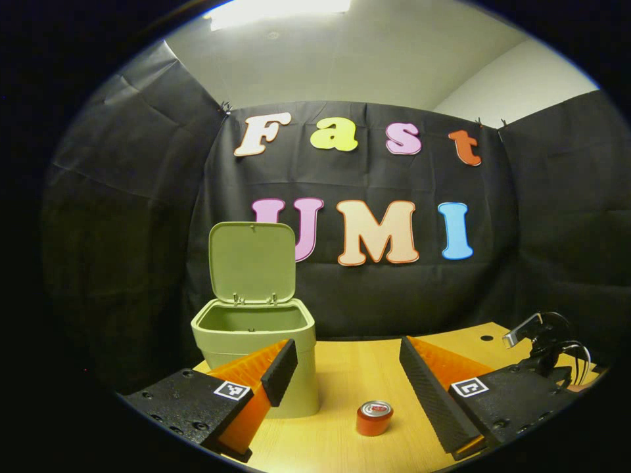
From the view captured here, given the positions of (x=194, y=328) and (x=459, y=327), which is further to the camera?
(x=459, y=327)

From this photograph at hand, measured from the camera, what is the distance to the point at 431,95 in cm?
152.9

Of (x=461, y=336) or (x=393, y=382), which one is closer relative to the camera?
(x=393, y=382)

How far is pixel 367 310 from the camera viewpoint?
0.77 metres

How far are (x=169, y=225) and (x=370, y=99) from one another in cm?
234.5

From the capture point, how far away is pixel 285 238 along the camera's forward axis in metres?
0.44

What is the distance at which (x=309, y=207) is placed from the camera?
0.84 m

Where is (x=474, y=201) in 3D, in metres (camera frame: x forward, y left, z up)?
(0.743, -0.725, 0.192)

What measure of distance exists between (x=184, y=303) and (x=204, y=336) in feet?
2.60

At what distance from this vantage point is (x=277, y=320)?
1.447 feet

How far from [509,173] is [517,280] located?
25.76 inches

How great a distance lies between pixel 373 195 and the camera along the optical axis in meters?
0.82

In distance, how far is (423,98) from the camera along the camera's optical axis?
1.61 metres

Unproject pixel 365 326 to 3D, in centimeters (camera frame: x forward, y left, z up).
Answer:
(76.9, -19.4, -42.8)

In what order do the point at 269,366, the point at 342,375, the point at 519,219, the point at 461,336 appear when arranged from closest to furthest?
the point at 269,366, the point at 342,375, the point at 461,336, the point at 519,219

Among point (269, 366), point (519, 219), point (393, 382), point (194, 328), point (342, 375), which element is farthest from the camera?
point (519, 219)

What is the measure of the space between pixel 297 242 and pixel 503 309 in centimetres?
100.8

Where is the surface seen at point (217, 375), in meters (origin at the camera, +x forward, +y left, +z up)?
(0.079, 0.058, -0.083)

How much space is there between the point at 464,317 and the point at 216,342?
95.9cm

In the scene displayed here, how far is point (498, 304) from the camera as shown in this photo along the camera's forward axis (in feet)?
2.02

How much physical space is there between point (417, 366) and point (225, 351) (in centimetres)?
27.1

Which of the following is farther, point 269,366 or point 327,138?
point 327,138

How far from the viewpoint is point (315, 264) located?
810 millimetres
